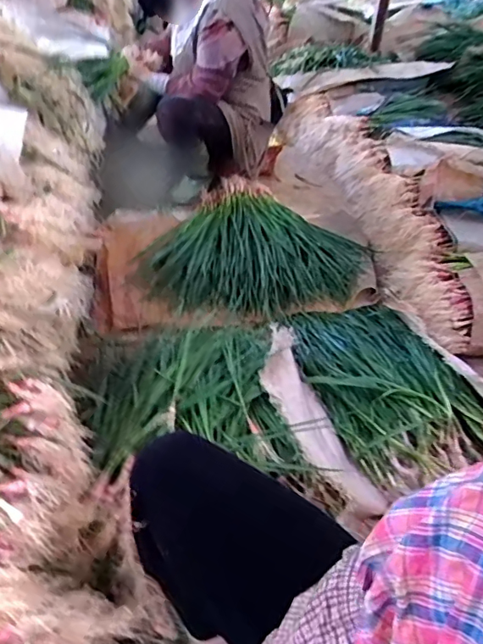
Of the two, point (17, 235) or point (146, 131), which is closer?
point (17, 235)

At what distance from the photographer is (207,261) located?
1.448m

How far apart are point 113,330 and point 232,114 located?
0.867 meters

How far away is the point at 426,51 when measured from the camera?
238.9 cm

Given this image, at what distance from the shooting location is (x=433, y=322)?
4.037 ft

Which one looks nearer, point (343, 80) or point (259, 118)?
point (259, 118)

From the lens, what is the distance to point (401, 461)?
952 millimetres

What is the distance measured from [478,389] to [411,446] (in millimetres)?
200

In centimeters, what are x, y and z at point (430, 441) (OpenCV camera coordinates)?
(37.3, 23.7, 97.5)

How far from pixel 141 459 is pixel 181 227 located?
1.123 meters

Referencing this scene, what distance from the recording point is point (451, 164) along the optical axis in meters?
1.502

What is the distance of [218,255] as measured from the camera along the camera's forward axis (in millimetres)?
1456

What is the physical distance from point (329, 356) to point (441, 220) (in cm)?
57.0

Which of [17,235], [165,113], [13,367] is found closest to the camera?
[13,367]

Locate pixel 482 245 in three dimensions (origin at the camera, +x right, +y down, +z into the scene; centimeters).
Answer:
(65.1, -20.7, 133.1)

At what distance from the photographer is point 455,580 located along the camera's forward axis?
10.00 inches

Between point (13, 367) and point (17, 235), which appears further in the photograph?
point (17, 235)

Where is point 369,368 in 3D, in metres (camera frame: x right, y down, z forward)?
(0.282, 0.102, 1.090)

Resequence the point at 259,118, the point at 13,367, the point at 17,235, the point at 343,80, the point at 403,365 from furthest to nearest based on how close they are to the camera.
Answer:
the point at 343,80 > the point at 259,118 > the point at 403,365 > the point at 17,235 > the point at 13,367

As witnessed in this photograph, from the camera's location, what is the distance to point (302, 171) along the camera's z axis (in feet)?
7.020

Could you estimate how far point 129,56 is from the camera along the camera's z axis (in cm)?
163.1

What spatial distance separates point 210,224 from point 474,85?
1.394 metres

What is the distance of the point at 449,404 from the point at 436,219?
2.007 ft
